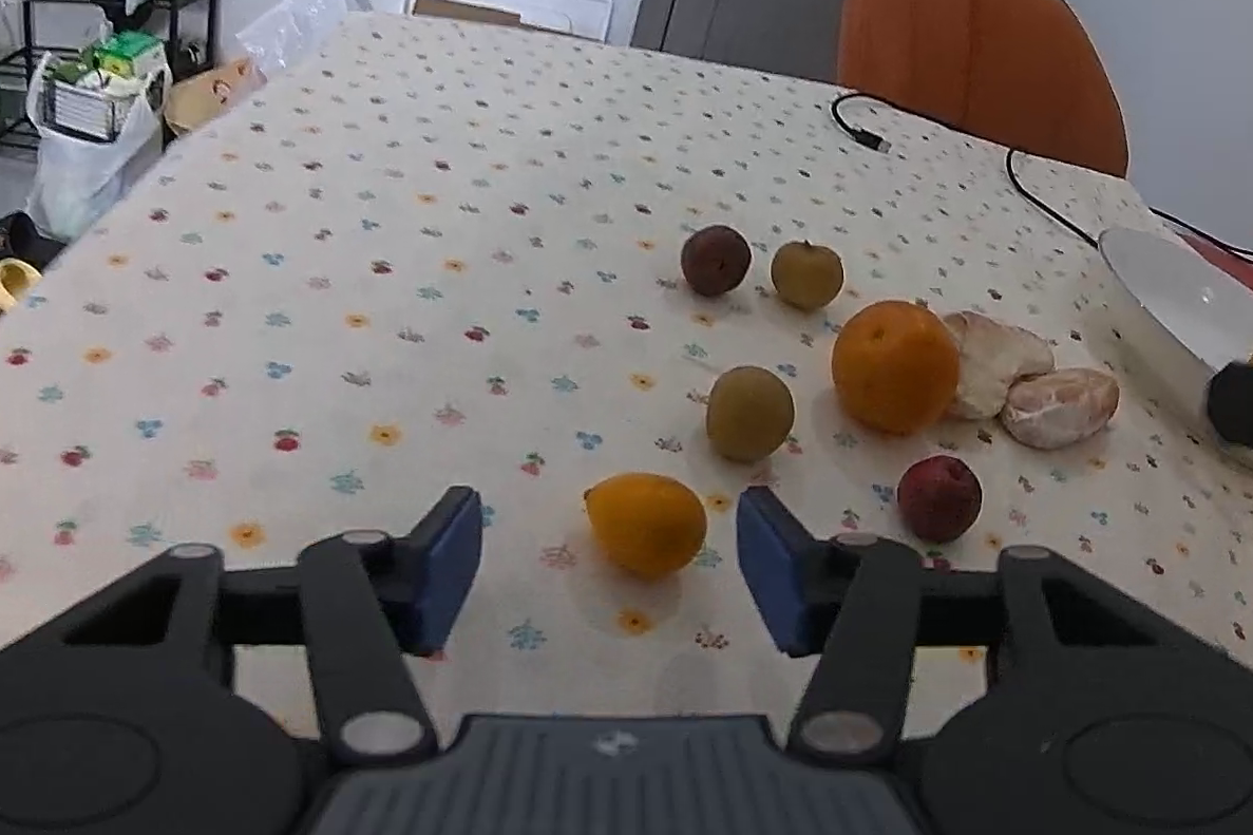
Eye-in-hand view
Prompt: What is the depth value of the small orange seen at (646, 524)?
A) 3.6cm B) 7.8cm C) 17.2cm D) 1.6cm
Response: C

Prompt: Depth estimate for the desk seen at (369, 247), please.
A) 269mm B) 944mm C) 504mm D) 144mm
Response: A

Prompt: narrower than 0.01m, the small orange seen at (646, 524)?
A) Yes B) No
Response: B

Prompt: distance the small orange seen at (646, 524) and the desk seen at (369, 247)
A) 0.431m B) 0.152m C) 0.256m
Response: B

